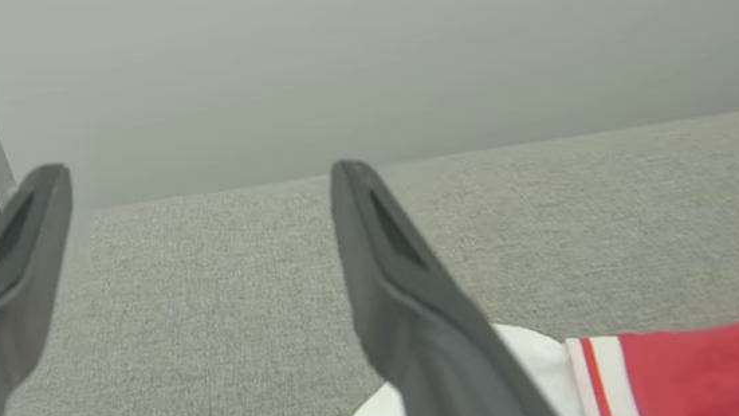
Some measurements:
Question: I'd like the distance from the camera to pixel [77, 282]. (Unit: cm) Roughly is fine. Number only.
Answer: 32

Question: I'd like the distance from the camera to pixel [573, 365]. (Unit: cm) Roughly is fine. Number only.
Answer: 26

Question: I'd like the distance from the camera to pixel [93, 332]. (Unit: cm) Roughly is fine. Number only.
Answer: 29

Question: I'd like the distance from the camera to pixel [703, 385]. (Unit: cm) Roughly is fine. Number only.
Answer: 25

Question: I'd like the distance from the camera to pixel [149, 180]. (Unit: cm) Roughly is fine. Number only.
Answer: 62

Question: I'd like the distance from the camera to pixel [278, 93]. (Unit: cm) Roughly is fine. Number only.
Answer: 59

